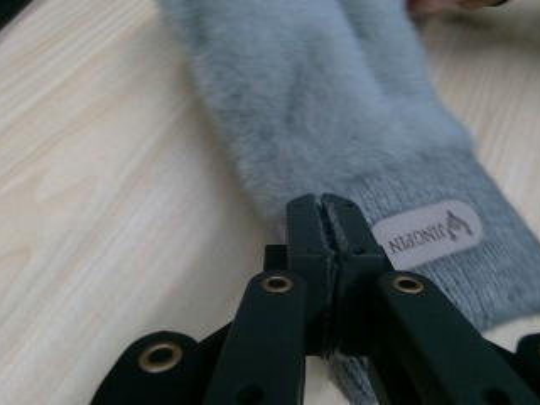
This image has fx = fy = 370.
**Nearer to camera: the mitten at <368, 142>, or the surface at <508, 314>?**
The surface at <508, 314>

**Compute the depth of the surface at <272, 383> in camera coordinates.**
About 5.0 cm

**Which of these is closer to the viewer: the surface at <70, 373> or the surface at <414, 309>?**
The surface at <414, 309>

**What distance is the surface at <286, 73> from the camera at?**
About 15.3 cm

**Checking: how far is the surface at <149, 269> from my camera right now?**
About 16.6 cm

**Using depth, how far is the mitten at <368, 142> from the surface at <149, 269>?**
About 10.9 cm

